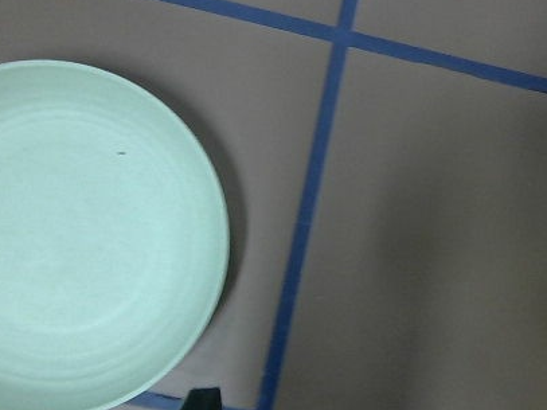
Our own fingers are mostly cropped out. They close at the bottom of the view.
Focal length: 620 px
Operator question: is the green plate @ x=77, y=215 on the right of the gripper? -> no
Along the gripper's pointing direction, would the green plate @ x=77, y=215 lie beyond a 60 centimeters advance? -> no
